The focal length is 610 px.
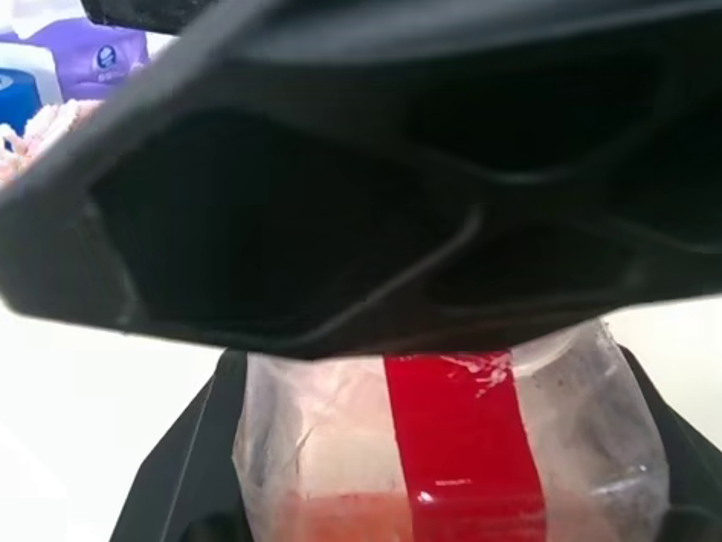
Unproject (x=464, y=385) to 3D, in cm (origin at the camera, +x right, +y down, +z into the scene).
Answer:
(1.1, 1.2, 6.5)

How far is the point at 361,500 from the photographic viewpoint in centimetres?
5.9

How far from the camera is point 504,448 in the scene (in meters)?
0.061

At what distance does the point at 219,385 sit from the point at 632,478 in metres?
0.049

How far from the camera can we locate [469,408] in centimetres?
6.3

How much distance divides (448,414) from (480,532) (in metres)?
0.012

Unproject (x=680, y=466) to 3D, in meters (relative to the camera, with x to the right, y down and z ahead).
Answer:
(0.034, 0.021, 0.063)

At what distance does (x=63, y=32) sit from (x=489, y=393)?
0.639 m

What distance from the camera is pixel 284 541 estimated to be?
0.061 meters

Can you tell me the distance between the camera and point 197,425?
0.071 metres

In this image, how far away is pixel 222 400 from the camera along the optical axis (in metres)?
0.074

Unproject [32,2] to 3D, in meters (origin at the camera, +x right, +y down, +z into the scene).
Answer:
(-0.303, -0.249, 0.554)

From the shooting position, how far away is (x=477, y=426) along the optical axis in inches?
2.45

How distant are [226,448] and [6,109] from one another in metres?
0.525

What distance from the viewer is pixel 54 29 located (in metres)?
0.574

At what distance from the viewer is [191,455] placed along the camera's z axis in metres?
0.067

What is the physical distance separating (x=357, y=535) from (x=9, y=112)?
0.540 m
